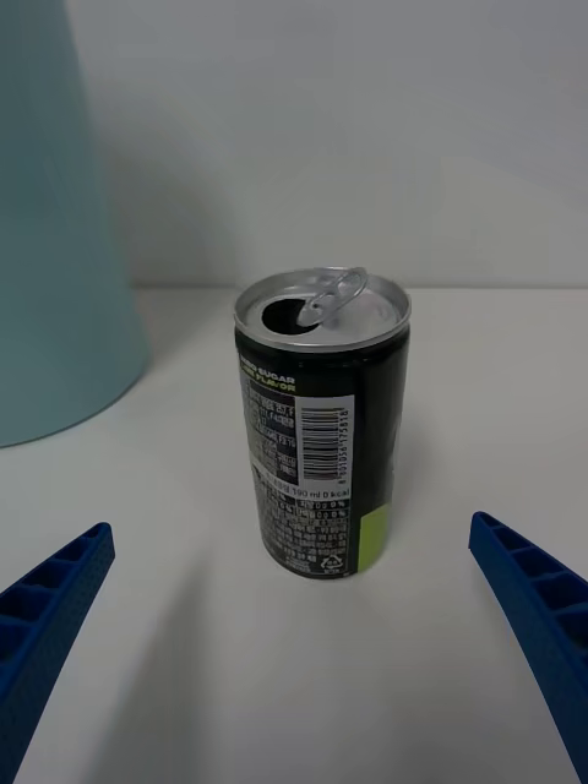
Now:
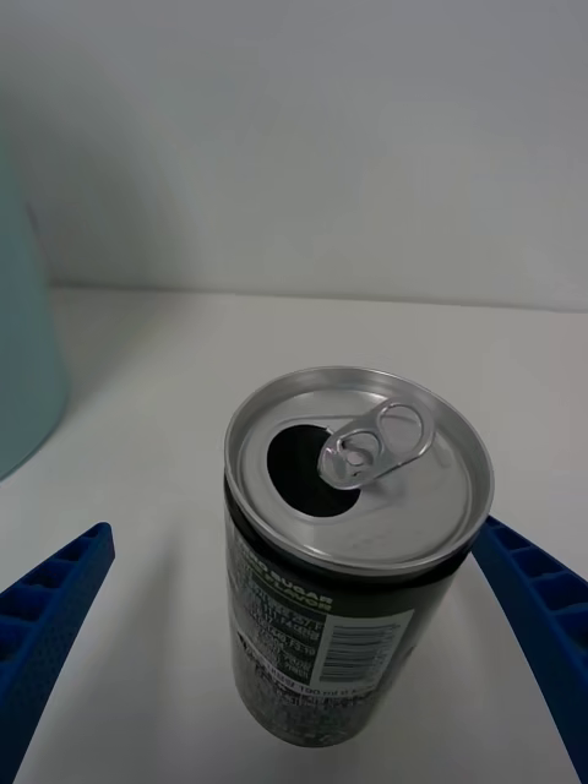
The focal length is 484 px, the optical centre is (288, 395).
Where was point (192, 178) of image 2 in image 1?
[242, 191]
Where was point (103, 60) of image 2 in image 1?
[171, 107]
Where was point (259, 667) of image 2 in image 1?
[268, 489]
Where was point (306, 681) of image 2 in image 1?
[296, 481]
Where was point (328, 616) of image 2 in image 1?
[296, 398]
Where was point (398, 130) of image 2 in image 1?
[409, 135]
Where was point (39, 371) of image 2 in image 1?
[122, 334]
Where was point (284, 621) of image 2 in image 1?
[272, 416]
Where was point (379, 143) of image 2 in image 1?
[393, 148]
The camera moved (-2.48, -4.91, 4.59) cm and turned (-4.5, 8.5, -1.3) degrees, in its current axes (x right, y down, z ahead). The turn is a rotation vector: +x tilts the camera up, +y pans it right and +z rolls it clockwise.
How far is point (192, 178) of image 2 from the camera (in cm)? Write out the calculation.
Match in image 1: (242, 191)
Lens distortion: small
With the camera's turn undone = (242, 191) rotated by (4.5, -8.5, 1.3) degrees = (170, 137)
Disparity in y = 137 - 178 = -41 px
Pixels from centre = 137 - 395 = -258 px
Depth = (focal length * move down - pixels from centre * move ahead) / disparity = (484 * (-4.91) - (-258) * 4.59) / (-41) = (-2376.44 - (-1184.22)) / (-41) = -1192.22 / (-41) = 29.1 cm
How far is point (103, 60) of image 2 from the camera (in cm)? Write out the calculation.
Match in image 1: (171, 107)
Lens distortion: too large to triangulate
Depth: about 25.7 cm
